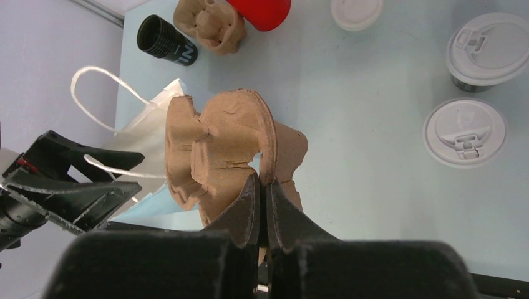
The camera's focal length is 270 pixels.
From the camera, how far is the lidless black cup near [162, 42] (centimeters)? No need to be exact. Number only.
61

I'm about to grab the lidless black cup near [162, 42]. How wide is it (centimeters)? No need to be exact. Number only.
8

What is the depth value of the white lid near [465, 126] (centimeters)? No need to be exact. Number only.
33

